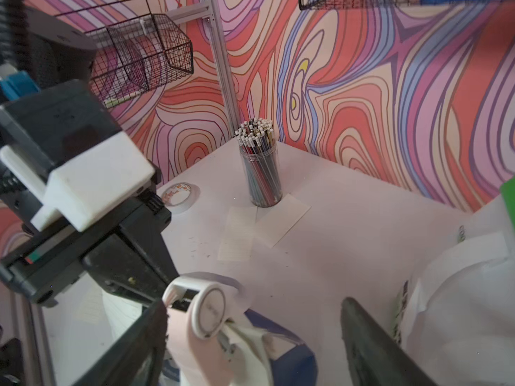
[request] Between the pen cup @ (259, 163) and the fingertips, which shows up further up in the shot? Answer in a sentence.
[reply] The pen cup @ (259, 163) is further up in the shot.
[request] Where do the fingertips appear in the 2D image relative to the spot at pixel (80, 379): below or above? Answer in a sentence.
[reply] The fingertips appear above the spot at pixel (80, 379) in the 2D image.
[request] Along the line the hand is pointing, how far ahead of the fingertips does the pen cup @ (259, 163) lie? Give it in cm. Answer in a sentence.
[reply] Along the tool axis, the pen cup @ (259, 163) sits beyond the tool tip by 39.9cm.
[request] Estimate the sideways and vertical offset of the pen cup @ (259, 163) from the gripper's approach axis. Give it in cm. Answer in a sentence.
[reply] The sideways and vertical offset from the gripper's axis to the pen cup @ (259, 163) is 0.2cm to the right and 11.2cm down.
